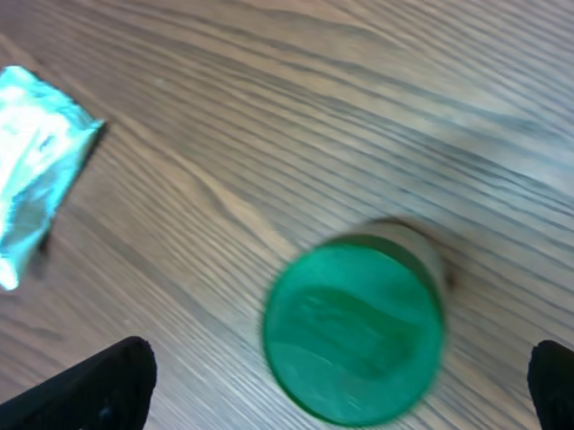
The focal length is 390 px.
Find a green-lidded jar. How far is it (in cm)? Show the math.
Location: (354, 323)
Edges: (262, 324), (444, 324)
Apparent size = 444 - 262 = 182 px
True size ≈ 6.4 cm
Depth = focal length × true size / apparent size = 390 × 6.4 / 182 = 13.7 cm
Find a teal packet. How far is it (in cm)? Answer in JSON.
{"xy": [30, 130], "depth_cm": 24.8}
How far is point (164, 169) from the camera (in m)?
0.250
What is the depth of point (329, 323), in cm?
13.5
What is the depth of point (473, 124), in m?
0.199
